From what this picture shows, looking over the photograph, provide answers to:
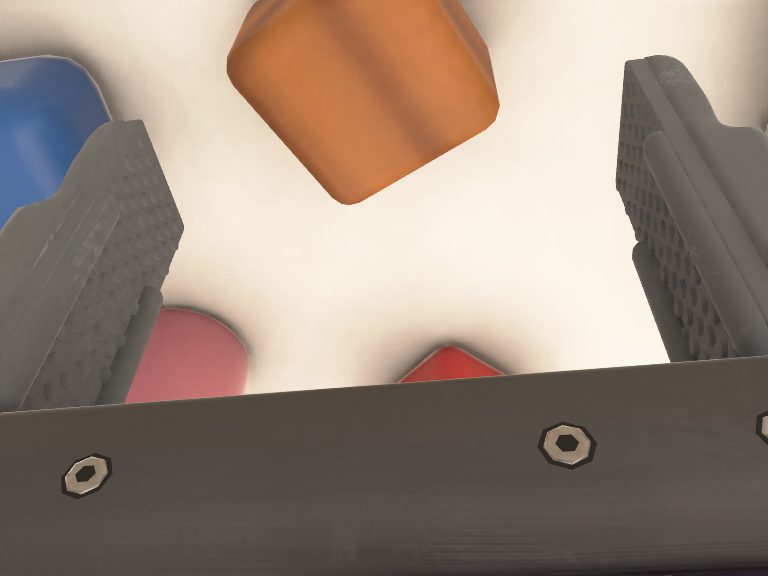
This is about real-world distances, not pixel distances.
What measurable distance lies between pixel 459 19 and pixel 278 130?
0.167 ft

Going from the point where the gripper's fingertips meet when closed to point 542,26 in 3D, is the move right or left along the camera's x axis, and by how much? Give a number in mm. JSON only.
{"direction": "right", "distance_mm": 43}

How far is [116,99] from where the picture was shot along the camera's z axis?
0.213 meters

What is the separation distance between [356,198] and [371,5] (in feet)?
0.163

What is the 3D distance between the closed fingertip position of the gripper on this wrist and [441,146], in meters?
0.029

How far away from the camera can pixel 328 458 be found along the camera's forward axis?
0.210 feet

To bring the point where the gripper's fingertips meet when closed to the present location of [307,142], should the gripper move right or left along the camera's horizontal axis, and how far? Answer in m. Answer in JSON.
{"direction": "left", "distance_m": 0.019}

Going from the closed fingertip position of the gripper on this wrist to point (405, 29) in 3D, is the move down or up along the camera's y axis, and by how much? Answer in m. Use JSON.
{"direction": "up", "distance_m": 0.027}

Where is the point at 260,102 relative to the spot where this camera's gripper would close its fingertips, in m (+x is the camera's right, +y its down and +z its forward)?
(-0.029, -0.015, 0.018)

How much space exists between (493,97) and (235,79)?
0.060m

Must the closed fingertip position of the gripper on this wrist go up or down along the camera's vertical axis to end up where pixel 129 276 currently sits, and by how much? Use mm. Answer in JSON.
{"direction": "down", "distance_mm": 26}

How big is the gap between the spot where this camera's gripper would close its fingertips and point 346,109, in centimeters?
2.4

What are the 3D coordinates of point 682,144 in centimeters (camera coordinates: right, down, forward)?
(4.6, -2.2, 11.2)

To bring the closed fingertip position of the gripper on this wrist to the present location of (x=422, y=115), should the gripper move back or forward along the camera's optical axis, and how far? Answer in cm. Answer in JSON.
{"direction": "forward", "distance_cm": 1.9}

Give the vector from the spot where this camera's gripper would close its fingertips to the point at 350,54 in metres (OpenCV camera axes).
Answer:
(-0.007, -0.023, 0.010)

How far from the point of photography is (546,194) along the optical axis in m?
0.230

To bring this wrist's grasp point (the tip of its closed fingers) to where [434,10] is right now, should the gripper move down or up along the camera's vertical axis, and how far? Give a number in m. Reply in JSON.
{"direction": "up", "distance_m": 0.031}

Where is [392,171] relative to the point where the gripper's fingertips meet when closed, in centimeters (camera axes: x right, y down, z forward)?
(0.2, 0.0, 2.9)

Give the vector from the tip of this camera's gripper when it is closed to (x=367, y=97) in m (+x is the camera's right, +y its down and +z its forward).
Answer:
(-0.004, -0.015, 0.016)

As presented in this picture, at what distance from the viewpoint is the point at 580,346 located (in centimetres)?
27.5
